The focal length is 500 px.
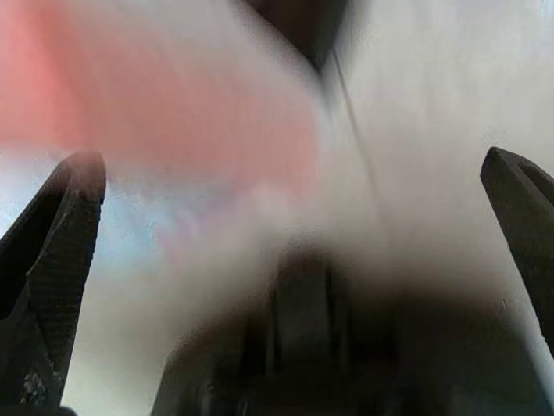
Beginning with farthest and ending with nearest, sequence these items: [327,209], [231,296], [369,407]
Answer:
[231,296]
[327,209]
[369,407]

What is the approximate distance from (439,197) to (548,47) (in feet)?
0.581

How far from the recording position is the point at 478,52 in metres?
0.417

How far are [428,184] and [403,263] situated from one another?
120mm

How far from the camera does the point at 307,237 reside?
0.575 meters

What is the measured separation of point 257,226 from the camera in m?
0.567

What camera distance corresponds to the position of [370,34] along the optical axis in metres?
0.408

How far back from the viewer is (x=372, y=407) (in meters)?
0.427

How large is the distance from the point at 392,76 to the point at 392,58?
1.7cm

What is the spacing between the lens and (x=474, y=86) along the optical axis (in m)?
0.439

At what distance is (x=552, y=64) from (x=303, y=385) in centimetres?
34.6

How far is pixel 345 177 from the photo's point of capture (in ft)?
1.689

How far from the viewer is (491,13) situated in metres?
0.393

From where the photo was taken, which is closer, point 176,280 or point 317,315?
point 317,315

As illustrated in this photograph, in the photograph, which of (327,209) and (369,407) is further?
(327,209)

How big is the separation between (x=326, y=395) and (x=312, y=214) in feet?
0.616

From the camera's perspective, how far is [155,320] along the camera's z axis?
0.698 metres

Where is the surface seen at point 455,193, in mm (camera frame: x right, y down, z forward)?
(183, -16, 526)

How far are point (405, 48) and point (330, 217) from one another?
204 millimetres

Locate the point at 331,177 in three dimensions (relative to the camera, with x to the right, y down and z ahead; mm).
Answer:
(54, -31, 514)

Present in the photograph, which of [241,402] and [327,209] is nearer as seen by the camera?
[241,402]

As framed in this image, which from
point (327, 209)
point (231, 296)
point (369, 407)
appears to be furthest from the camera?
point (231, 296)

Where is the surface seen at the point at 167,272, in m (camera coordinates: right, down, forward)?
(-0.137, 0.079, 0.626)
